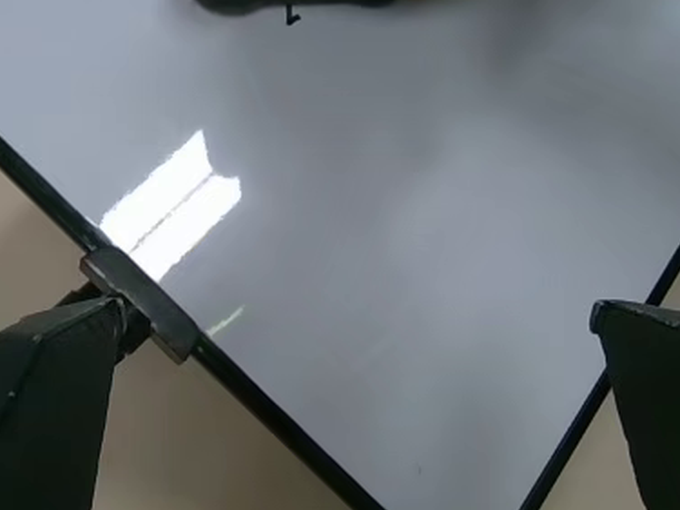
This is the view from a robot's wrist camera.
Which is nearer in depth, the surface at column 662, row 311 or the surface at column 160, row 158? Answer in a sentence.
The surface at column 662, row 311 and the surface at column 160, row 158 differ in depth, and the closer of them is the surface at column 662, row 311.
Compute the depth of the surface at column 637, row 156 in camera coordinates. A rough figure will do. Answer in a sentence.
The surface at column 637, row 156 appears at a camera distance of 24 centimeters.
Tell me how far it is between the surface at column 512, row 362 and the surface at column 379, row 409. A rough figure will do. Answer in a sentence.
Measured in 3D, the distance from the surface at column 512, row 362 to the surface at column 379, row 409 is 4 centimeters.
